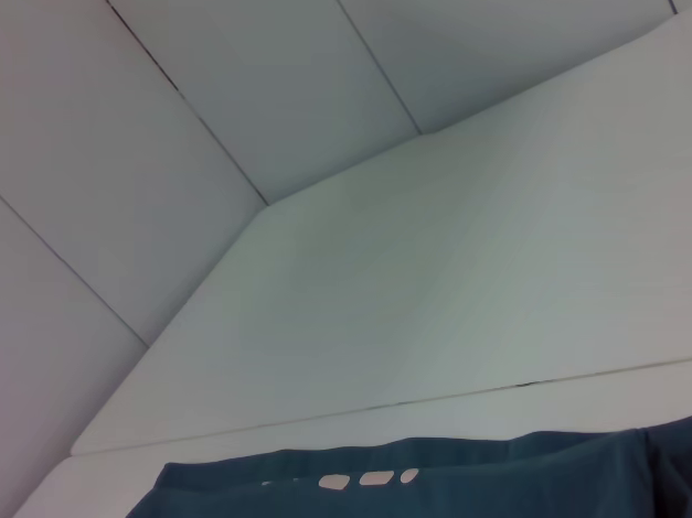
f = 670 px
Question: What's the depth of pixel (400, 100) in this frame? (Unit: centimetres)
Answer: 105.3

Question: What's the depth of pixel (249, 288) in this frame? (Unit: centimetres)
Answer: 100.1

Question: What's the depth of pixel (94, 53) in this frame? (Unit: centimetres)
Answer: 112.4

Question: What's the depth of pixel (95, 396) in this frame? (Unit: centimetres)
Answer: 102.0

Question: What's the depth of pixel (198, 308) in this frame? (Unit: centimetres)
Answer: 107.6

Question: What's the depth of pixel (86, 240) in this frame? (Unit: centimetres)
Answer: 105.9

